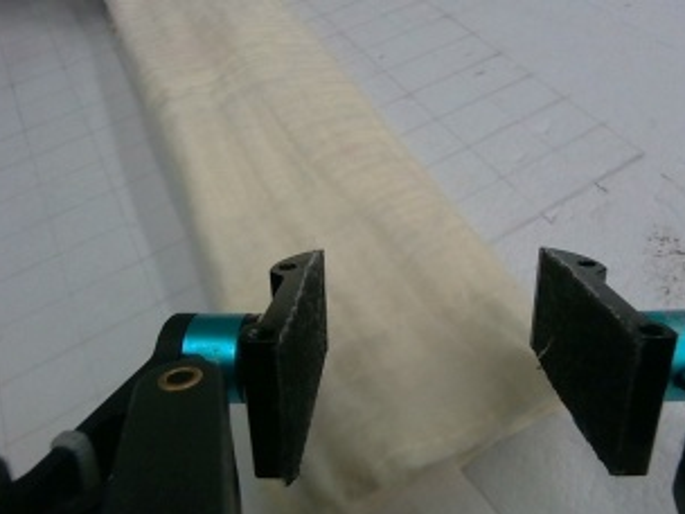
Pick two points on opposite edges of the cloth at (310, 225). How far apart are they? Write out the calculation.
True size ~ 8.0 cm
Edge pixels: (206, 274), (425, 172)
Size in pixels = sqrt((425 - 206)**2 + (274 - 172)**2) = 242 px
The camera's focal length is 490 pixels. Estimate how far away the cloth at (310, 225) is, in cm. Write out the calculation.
Depth = focal length * true size / size in pixels = 490 * 8.0 / 242 = 16.2 cm
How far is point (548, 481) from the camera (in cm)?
11.4
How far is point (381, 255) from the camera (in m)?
0.148
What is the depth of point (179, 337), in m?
0.078
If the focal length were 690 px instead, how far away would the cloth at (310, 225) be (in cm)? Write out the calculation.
Depth = focal length * true size / size in pixels = 690 * 8.0 / 242 = 22.8 cm
